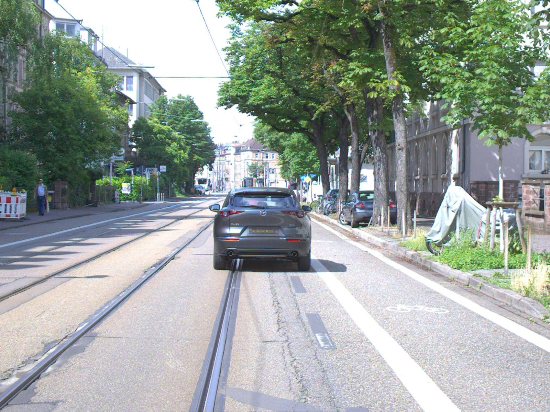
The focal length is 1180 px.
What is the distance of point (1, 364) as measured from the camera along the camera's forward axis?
33.0 ft

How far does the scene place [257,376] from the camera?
9.61m

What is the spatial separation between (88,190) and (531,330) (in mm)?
65469

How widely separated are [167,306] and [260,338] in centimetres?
327

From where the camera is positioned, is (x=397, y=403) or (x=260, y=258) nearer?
(x=397, y=403)

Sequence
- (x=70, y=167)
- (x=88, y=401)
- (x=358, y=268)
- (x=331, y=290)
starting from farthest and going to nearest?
(x=70, y=167), (x=358, y=268), (x=331, y=290), (x=88, y=401)

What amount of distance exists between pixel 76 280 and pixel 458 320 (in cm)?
714

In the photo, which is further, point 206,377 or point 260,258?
point 260,258

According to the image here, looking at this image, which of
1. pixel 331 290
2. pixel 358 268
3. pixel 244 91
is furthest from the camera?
pixel 244 91

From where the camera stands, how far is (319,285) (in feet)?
60.7

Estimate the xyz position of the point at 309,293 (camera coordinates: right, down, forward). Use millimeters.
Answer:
(504, 1285, 17427)

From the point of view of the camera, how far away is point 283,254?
20.5m

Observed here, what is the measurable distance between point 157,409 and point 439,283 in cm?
1218

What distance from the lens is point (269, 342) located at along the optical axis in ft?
38.5

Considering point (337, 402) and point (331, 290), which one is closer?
point (337, 402)

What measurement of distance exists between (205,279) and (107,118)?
186ft

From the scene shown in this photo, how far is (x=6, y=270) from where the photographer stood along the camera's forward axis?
2096 centimetres

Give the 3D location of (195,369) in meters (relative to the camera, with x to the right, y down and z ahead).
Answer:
(-0.67, 1.36, 9.84)

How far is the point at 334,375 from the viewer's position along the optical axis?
9573mm

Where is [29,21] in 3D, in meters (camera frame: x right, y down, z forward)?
(-10.19, -7.60, 48.58)

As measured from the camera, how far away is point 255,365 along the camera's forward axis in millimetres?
10224

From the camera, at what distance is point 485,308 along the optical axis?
1594 centimetres

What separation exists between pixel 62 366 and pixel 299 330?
3488mm
